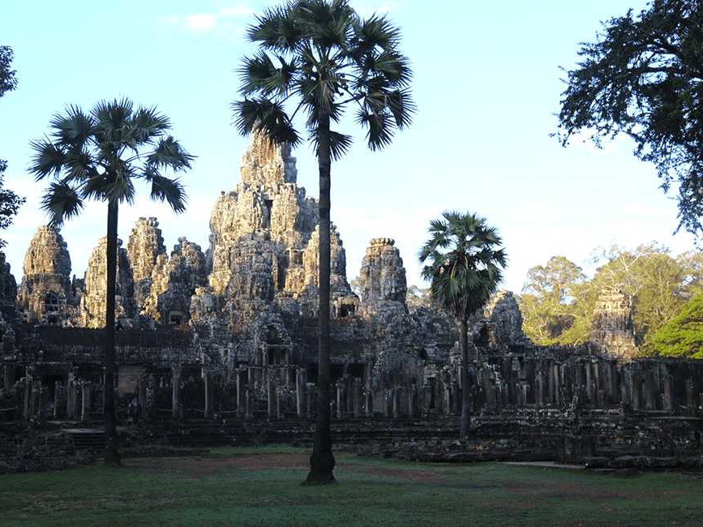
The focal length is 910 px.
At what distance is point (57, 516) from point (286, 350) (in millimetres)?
35533

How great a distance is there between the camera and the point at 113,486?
18.3 meters

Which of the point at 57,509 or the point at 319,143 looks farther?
the point at 319,143

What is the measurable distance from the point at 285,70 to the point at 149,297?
52261 millimetres

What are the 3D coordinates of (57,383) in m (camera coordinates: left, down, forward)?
(13.16, 5.35, 40.54)

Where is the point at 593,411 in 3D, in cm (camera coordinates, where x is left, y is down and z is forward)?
(-1093, 669, 4134)

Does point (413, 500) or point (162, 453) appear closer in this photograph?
point (413, 500)

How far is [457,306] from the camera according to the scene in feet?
114

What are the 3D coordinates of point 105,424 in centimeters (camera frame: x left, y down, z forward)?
(658, 431, 2432)

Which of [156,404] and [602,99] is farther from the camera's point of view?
[156,404]

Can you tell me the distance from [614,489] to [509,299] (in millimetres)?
43658

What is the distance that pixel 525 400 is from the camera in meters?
47.0

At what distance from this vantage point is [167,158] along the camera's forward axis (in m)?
26.2

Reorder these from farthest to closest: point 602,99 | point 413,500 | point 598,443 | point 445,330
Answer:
point 445,330, point 598,443, point 602,99, point 413,500

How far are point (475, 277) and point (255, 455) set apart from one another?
35.5 feet

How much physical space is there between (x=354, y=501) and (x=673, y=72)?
10935 mm

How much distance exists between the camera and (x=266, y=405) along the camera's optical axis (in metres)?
45.5

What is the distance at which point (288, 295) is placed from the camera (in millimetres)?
72187

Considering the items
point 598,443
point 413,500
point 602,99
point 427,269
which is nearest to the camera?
point 413,500

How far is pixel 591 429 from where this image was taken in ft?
118

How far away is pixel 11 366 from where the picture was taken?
4026 cm

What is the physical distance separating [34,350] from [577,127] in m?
31.6

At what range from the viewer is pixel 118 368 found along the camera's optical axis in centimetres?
4594
